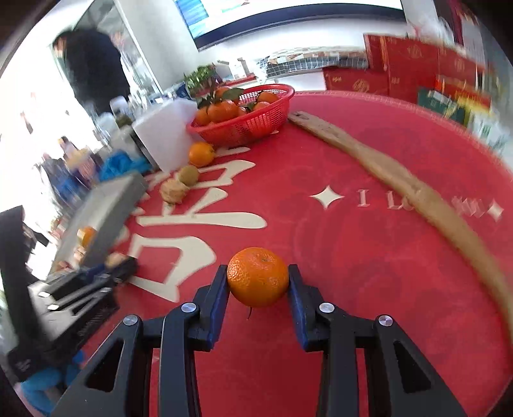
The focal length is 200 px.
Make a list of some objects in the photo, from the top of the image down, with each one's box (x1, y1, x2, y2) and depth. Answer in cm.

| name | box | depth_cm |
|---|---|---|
| green potted plant | [184, 64, 222, 98] | 149.9 |
| red gift box | [323, 67, 388, 96] | 86.9 |
| red plastic basket | [187, 84, 295, 148] | 22.8 |
| blue cloth | [99, 151, 151, 182] | 32.4 |

